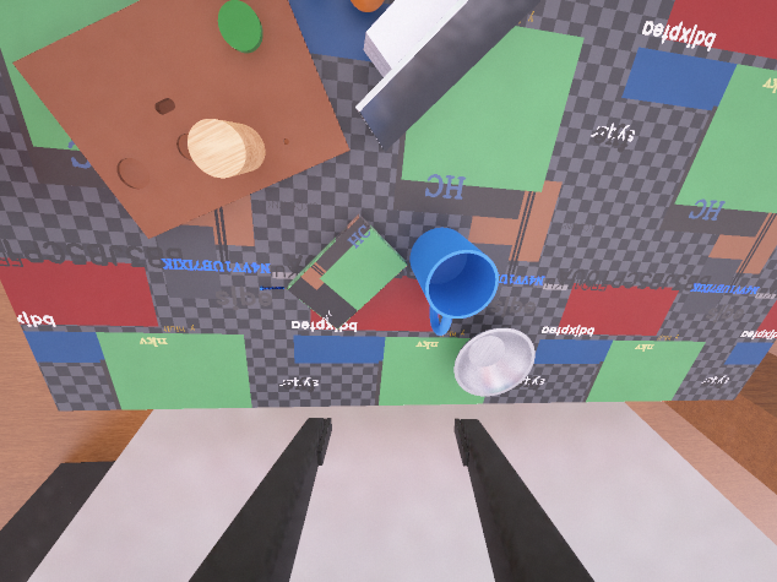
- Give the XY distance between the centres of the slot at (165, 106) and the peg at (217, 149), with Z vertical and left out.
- 6 cm
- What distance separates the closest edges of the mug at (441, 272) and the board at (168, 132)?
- 11 cm
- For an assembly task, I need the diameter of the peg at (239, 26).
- 3 cm
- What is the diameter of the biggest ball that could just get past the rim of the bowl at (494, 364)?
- 10 cm
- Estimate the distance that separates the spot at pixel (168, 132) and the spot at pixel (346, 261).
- 19 cm
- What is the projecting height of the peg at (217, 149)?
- 6 cm
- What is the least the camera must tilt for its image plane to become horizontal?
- 25 degrees
